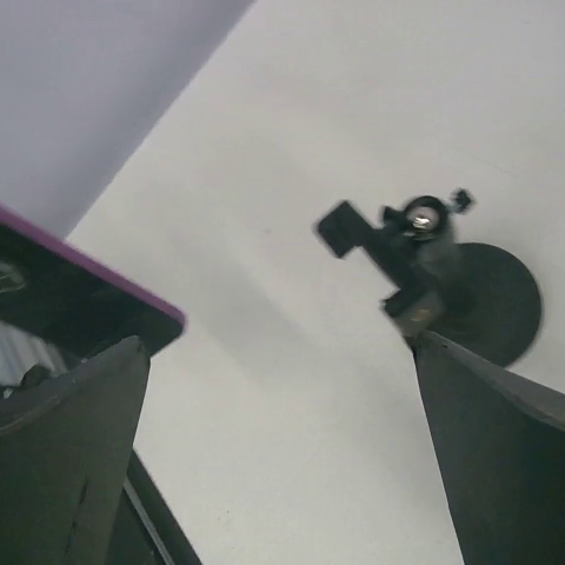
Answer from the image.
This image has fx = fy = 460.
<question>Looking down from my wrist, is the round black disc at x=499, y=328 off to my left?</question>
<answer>Nope</answer>
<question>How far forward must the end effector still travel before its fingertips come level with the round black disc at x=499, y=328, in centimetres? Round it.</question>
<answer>12 cm</answer>
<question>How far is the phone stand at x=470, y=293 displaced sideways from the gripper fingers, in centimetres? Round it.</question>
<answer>Right by 15 cm</answer>
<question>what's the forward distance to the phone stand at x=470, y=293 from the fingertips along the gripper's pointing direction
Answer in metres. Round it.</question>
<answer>0.15 m</answer>
